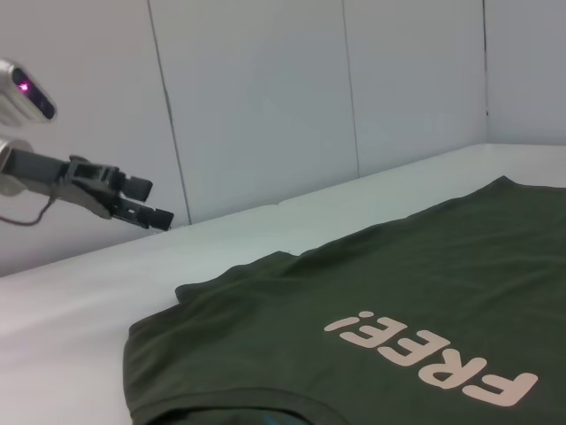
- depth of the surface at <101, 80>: 85 cm
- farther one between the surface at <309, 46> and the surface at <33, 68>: The surface at <309, 46>
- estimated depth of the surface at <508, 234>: 65 cm
